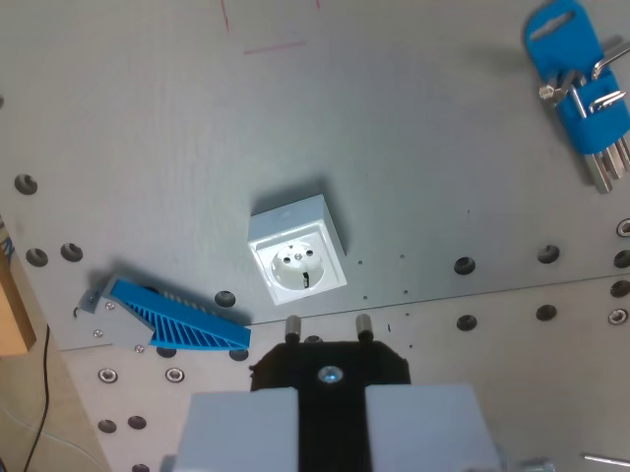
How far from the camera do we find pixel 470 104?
44.5cm

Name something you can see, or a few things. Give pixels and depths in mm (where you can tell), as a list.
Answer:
- white socket [297,248]: 461 mm
- table plate [443,177]: 472 mm
- black plug [330,370]

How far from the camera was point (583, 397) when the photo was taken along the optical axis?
58.6 centimetres

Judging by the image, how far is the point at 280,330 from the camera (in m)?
0.54

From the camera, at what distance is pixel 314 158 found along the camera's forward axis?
46.2 centimetres

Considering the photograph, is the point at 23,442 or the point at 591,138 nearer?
the point at 591,138

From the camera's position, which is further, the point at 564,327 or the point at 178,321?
the point at 564,327

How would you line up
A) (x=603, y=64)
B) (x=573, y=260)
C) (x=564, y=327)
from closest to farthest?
(x=603, y=64), (x=573, y=260), (x=564, y=327)

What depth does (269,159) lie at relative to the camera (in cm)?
46.3

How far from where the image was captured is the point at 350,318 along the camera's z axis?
536mm

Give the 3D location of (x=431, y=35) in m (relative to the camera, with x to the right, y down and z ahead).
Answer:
(0.081, -0.145, 0.421)

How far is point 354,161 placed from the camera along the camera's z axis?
464 mm

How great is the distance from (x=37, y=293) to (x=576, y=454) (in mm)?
551

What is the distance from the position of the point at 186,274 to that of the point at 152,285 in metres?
0.03

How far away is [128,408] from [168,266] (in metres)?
0.17

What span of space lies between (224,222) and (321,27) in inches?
6.73

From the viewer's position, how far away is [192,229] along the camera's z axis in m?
0.49

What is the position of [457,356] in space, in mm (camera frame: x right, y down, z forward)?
(131, 106, 559)
